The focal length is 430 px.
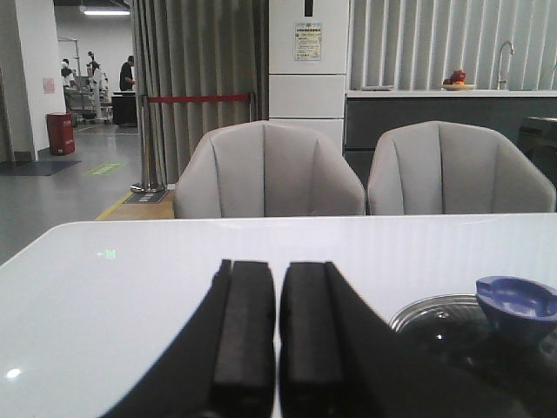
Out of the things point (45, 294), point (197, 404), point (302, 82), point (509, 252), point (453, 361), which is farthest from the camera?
point (302, 82)

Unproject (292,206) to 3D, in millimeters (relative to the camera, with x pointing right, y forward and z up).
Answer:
(37, 1153, -46)

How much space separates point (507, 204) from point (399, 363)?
1.204 metres

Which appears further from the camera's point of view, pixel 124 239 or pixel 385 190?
pixel 385 190

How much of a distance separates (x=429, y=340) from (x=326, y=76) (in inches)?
113.60

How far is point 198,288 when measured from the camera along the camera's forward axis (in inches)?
23.14

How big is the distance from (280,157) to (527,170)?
63.9 cm

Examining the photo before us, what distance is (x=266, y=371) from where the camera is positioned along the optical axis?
0.078 metres

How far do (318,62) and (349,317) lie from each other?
3.135 m

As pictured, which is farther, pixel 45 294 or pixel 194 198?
pixel 194 198

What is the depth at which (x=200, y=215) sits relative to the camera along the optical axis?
3.480 feet

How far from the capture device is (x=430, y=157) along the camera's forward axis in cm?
119.8

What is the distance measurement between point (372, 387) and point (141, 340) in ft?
1.502

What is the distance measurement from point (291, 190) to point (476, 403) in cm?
108.5

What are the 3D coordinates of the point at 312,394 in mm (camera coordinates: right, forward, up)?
(6, 80, -38)

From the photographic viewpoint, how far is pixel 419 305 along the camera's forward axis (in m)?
0.372

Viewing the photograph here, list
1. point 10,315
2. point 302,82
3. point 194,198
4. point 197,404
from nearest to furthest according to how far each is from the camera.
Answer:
1. point 197,404
2. point 10,315
3. point 194,198
4. point 302,82

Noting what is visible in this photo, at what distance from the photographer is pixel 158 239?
756 millimetres

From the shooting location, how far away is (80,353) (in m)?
0.453

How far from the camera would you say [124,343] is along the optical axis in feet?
1.541

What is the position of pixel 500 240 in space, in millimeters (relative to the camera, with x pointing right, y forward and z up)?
(391, 760, -90)

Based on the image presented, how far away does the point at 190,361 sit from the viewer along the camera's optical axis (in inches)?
2.98
